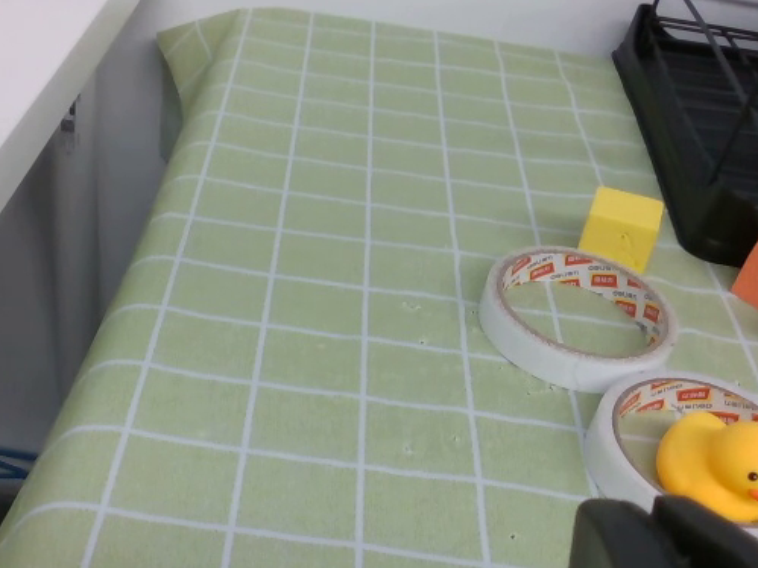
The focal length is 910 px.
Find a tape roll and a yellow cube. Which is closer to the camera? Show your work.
Tape roll: pixel (559, 363), depth ≈ 42.2 cm
Yellow cube: pixel (620, 231), depth ≈ 47.7 cm
Comparison: 42.2 < 47.7
Closer: tape roll
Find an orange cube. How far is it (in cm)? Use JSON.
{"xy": [755, 284], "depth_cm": 49.4}
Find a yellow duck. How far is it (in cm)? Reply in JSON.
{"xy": [711, 462], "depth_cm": 36.8}
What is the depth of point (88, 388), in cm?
39.8
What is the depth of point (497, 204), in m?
0.55
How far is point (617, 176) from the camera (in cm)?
59.0
